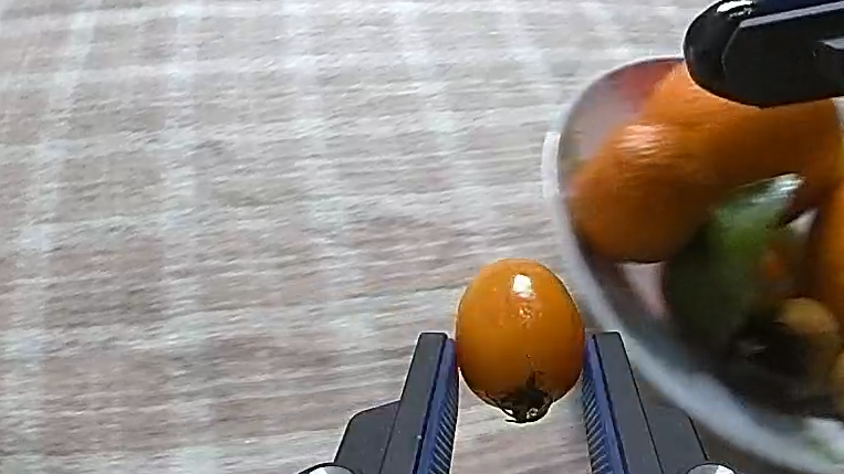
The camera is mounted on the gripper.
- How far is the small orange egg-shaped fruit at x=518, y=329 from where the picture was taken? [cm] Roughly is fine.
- 11 centimeters
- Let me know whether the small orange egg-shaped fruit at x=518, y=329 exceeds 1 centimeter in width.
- Yes
